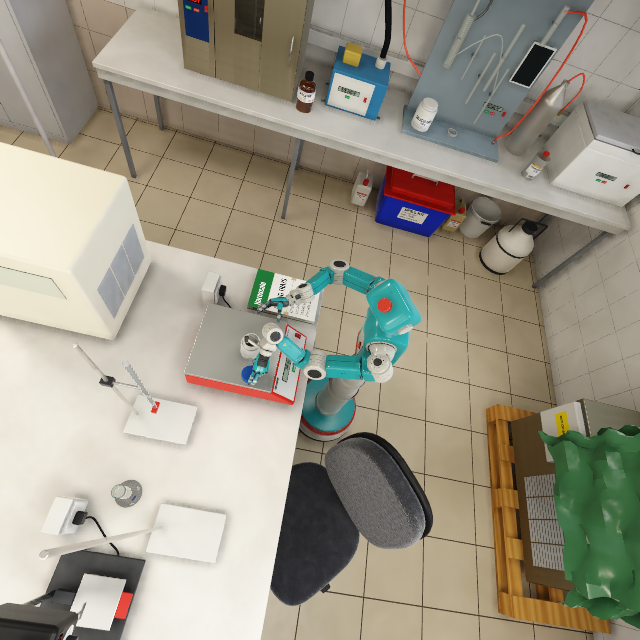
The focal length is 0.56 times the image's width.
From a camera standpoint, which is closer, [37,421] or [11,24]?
[37,421]

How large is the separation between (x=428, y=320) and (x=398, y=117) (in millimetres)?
1433

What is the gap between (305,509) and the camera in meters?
1.561

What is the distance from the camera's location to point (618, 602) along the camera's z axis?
1.507 meters

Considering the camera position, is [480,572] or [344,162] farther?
[344,162]

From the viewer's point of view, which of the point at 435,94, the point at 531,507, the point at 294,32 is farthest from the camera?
the point at 435,94

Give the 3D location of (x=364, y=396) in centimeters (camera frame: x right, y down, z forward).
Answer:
(29.3, 50.4, 246.0)

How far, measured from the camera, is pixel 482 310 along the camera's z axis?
3014 millimetres

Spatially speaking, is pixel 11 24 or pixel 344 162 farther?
pixel 344 162

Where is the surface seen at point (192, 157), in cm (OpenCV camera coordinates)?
(-105.2, -134.0, 307.9)

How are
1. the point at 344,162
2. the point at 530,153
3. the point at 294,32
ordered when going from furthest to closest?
the point at 344,162 → the point at 530,153 → the point at 294,32

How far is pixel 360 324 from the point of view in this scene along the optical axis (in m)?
2.704

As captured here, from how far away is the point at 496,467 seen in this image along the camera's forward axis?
241.5cm

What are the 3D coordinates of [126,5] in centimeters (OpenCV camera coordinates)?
(-126.2, -205.1, 243.5)

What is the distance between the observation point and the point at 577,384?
2.621m

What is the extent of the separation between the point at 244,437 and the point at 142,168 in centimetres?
248.2

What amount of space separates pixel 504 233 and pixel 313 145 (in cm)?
172.1

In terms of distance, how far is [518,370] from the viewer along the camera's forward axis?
282.3 cm

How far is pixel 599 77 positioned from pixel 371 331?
8.226ft

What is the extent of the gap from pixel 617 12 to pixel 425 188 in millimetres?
1370

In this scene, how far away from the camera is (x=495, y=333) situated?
9.632 ft

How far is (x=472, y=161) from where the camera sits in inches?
96.02

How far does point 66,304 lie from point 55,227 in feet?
0.859
